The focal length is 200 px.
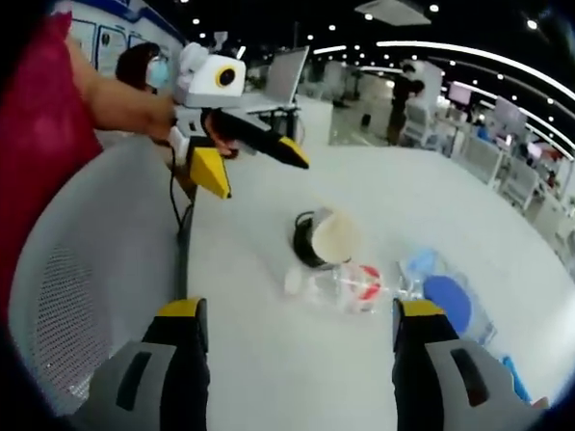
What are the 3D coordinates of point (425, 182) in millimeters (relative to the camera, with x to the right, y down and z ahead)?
(449, -107, 554)

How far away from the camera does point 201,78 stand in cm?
16.6

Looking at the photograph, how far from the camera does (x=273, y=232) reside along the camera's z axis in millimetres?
351

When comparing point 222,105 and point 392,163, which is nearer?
point 222,105

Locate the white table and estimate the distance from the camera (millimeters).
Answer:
(303, 370), 175 millimeters

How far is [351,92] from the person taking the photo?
4.439 m

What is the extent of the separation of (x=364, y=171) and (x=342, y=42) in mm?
5342

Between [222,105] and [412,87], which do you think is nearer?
[222,105]

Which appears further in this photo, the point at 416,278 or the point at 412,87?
the point at 412,87

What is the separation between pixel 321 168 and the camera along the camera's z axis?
0.571 m

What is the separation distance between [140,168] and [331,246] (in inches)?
13.00

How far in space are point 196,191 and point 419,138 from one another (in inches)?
116.34

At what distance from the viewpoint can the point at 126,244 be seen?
20.6 centimetres

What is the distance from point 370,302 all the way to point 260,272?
15.5 centimetres

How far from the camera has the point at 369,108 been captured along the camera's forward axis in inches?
165.52

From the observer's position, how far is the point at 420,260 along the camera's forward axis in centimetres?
27.4

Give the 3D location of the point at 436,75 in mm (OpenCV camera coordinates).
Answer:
(3443, -3283, 2960)

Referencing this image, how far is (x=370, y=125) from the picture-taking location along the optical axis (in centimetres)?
427.5
